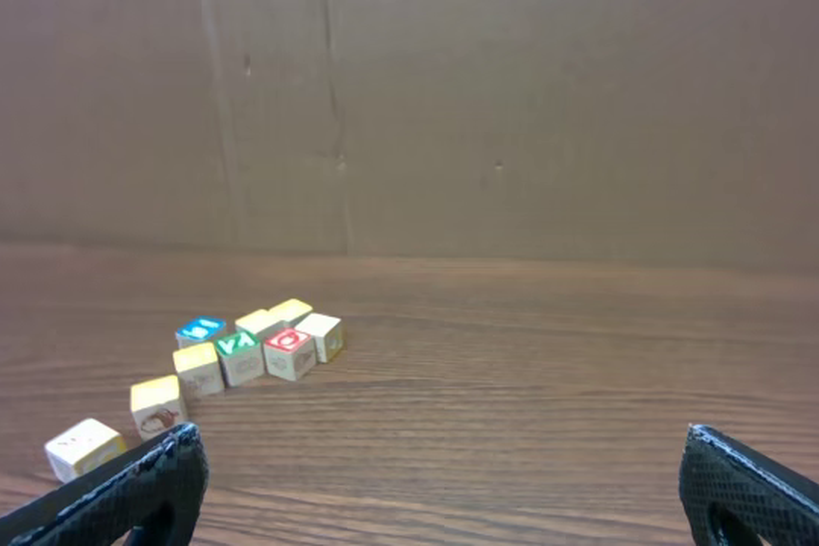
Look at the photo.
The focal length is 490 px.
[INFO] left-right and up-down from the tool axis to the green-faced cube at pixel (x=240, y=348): 0.164 m to the left, 0.152 m down
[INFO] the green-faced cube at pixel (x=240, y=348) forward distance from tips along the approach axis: 0.264 m
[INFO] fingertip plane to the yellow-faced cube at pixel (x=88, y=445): 0.158 m
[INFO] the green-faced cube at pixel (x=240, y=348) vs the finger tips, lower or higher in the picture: higher
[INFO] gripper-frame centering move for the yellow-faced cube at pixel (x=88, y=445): 0.220 m to the left, 0.154 m down
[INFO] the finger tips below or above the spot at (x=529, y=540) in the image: above
